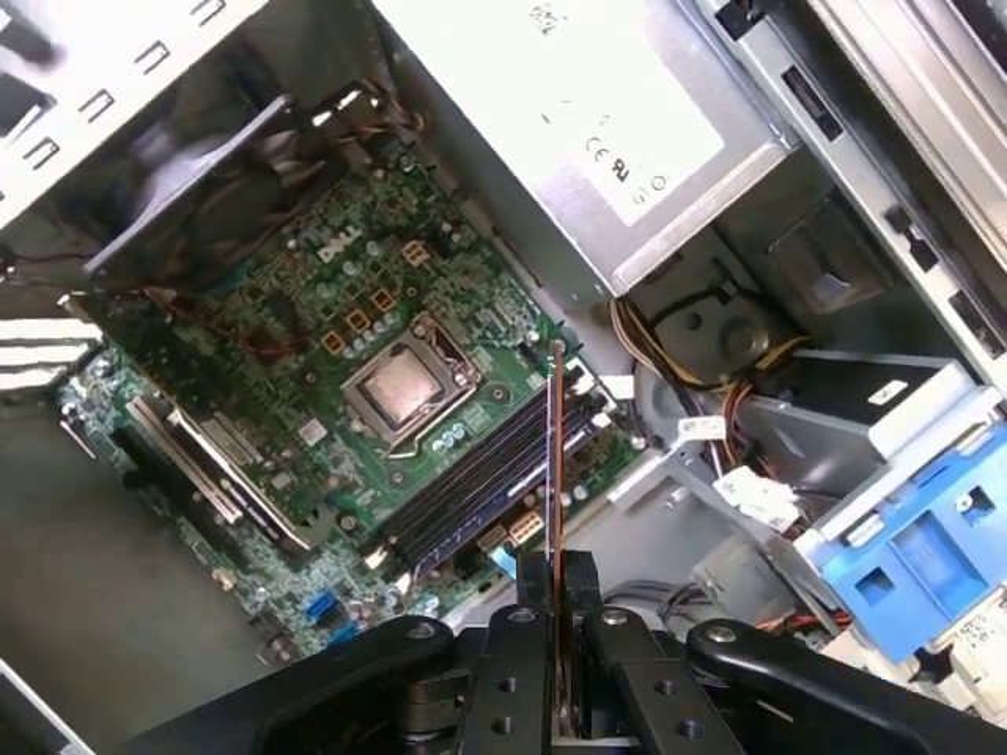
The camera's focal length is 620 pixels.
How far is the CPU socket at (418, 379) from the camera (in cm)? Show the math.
Real span ≈ 6.7 cm
Edge pixels: (367, 426), (455, 345)
Span in the image = sqrt((455 - 367)^2 + (426 - 345)^2) = 120 px
Distance = focal length * real span / span in the image = 620 * 6.7 / 120 = 34.6 cm
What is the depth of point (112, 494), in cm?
34.2
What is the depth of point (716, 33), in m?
0.202
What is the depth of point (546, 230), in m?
0.228
